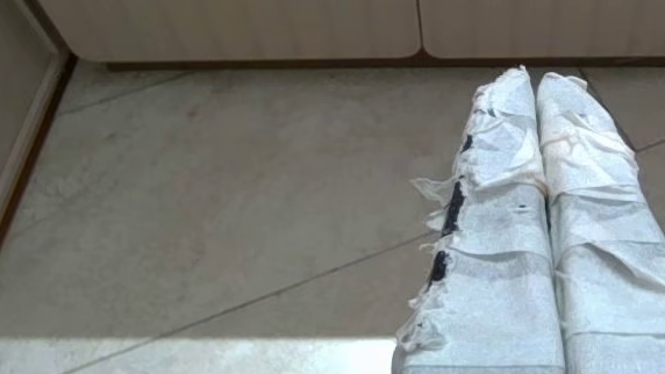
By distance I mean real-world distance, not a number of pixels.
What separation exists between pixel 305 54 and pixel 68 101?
315 mm

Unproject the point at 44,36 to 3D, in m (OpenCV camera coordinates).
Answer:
(-0.346, -0.187, 1.003)

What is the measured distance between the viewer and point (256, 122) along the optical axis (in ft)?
3.164

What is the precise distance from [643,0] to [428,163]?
1.015 ft

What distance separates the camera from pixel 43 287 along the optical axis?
2.915 feet

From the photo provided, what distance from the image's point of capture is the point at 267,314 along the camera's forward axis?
2.707 feet

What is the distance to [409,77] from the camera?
0.967 metres

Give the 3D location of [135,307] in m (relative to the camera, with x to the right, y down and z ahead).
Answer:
(-0.200, 0.126, 0.855)

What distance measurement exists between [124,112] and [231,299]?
12.10 inches

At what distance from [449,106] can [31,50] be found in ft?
1.678

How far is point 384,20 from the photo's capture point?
0.867 meters

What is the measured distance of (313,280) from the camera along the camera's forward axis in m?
0.837

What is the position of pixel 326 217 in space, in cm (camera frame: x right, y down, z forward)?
(-0.2, 3.5, 87.6)

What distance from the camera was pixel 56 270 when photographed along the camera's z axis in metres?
0.897

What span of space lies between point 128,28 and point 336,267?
374mm

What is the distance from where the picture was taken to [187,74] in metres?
1.024

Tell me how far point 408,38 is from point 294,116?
0.176 metres

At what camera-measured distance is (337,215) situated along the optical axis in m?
0.876
